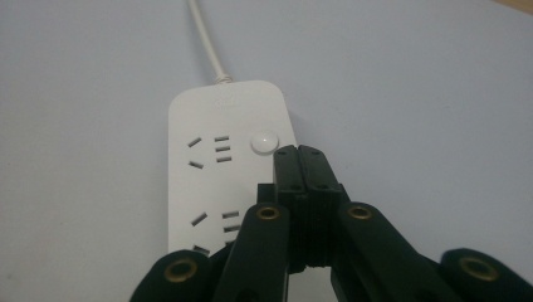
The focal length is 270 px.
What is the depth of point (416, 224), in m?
0.15
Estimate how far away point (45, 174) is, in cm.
16.6
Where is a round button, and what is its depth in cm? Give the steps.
Location: (265, 140)
Edge pixels: (252, 142), (278, 142)
Span in pixels = 278 - 252 = 26 px
True span ≈ 1.4 cm
Distance = focal length × true span / span in pixels = 270 × 1.4 / 26 = 14.5 cm
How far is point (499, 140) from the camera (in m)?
0.18
